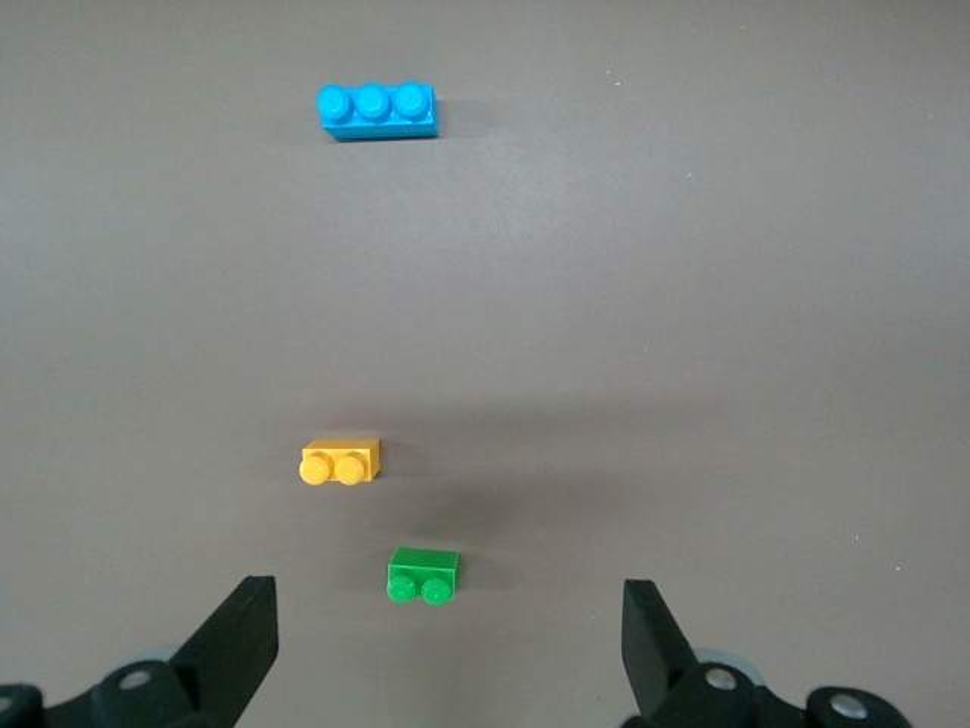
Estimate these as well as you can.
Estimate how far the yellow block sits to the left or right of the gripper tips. Left 0.120 m.
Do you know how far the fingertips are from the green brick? 0.397 m.
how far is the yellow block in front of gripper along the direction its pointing 0.349 m.
